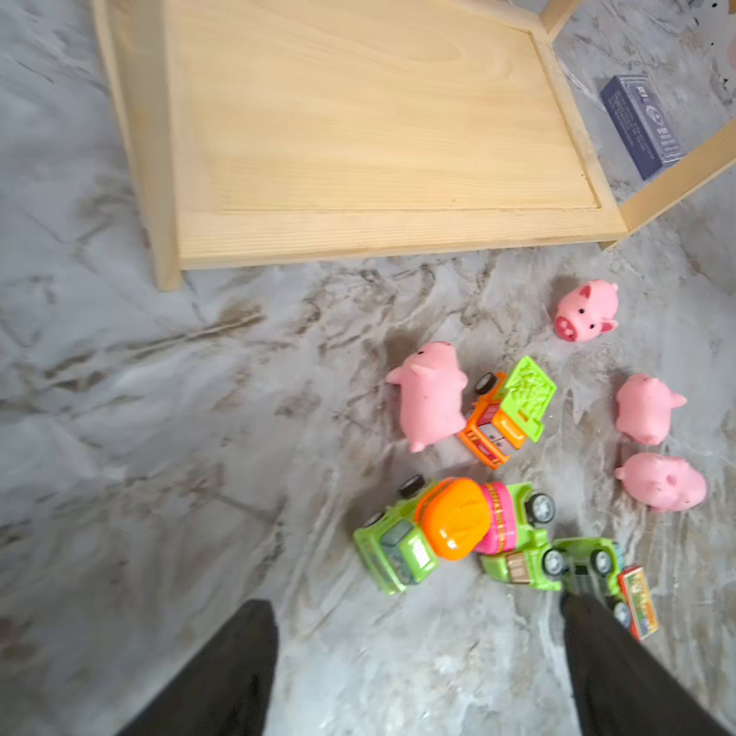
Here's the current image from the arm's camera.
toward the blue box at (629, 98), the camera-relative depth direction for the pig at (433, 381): farther
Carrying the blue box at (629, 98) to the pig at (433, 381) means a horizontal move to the left in the frame.
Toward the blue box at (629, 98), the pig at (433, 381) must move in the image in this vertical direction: up.
